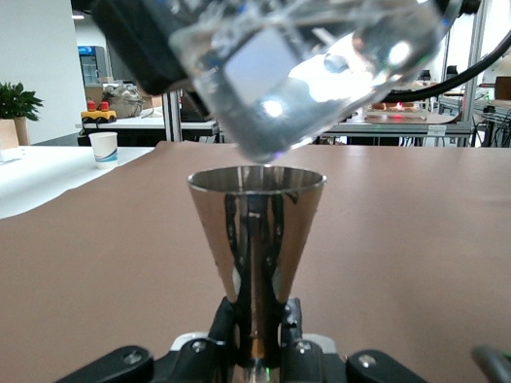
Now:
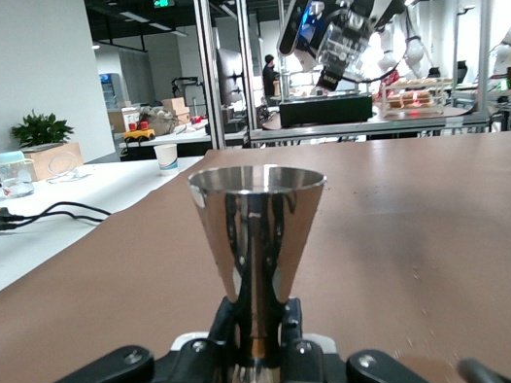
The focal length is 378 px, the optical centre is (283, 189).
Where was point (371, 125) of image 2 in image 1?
[352, 127]
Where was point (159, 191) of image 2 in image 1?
[78, 190]
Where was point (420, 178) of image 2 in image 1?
[384, 200]
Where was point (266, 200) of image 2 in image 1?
moved
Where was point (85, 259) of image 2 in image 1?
out of view
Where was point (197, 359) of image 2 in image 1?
on the gripper
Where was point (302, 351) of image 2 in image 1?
on the gripper
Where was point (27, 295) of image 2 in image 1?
out of view
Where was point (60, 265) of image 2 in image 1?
out of view
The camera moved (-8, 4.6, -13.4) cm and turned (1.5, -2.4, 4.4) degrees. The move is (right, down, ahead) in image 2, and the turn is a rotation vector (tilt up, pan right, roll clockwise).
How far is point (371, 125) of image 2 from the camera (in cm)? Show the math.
Match in image 1: (352, 127)
Lens distortion: small
With the camera's turn undone = (352, 127) rotated by (-1.5, 2.4, -4.4) degrees = (364, 131)
Disparity in x = 364 - 371 = -7 px, too small to triangulate
Depth ~ 190.6 cm
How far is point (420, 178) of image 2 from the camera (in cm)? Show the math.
Match in image 1: (384, 200)
Lens distortion: small
With the camera's turn undone = (384, 200) rotated by (-1.5, 2.4, -4.4) degrees = (402, 202)
Disparity in y = 202 - 178 = 24 px
Pixels from centre = 202 - 189 = 13 px
Depth = (focal length * move down - pixels from centre * move ahead) / disparity = (378 * 4.6 - 13 * (-13.4)) / 24 = (1738.8 - (-174.2)) / 24 = 1913 / 24 = 79.7 cm
